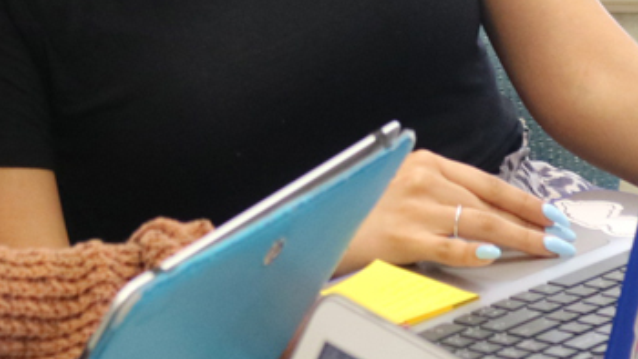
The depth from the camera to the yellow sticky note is 137 centimetres.
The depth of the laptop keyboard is 133 centimetres.
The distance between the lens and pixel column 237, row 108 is 156 centimetres.
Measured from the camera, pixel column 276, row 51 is 158 centimetres away.
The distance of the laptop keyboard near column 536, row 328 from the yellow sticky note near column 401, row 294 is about 8 centimetres.
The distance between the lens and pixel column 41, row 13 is 155 centimetres.
